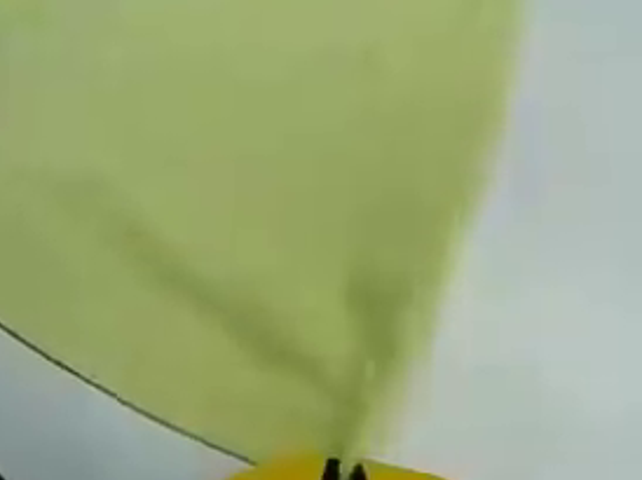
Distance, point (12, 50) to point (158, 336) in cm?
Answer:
19.7cm
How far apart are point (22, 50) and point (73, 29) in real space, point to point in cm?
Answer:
3.5cm
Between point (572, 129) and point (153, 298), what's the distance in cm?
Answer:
15.0cm
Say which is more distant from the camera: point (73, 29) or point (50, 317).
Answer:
point (73, 29)
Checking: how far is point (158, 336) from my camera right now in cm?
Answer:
14.2cm
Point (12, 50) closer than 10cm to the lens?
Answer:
no
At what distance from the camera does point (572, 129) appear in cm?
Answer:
15.1cm
